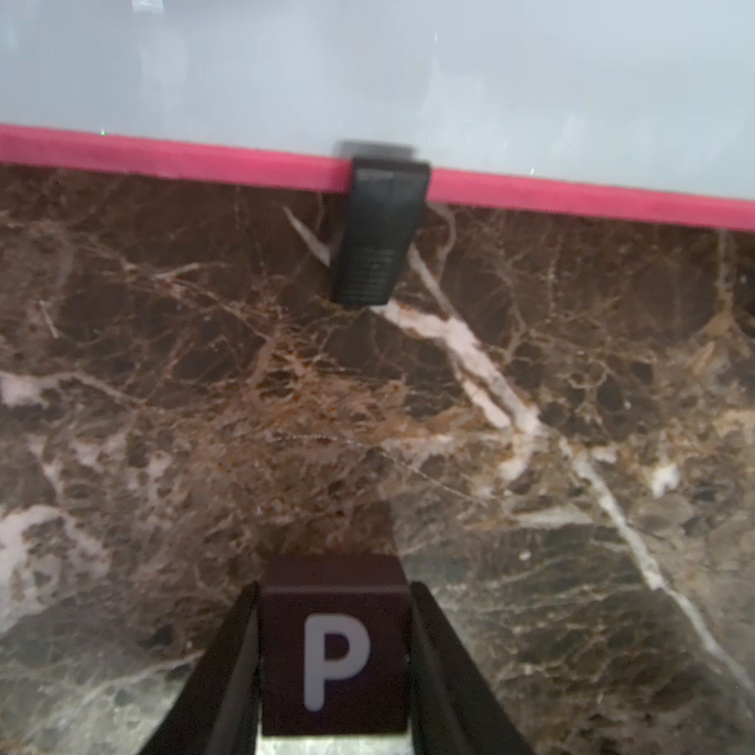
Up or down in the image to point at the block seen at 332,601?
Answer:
up
